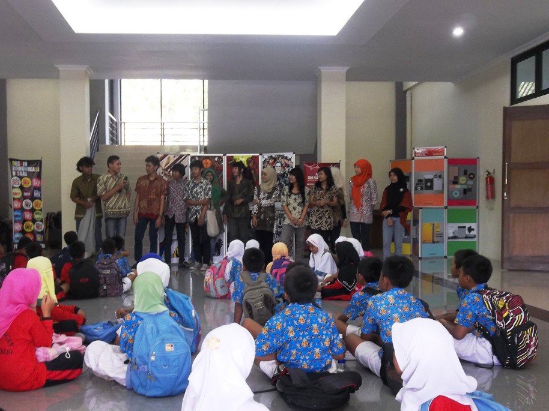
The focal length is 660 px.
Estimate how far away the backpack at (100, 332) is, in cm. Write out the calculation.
Endpoints: (80, 329), (119, 329)
Physical size ≈ 28.2 cm
Apparent size = 119 - 80 = 39 px
Depth = focal length · physical size / apparent size = 660 · 28.2 / 39 = 477.2 cm
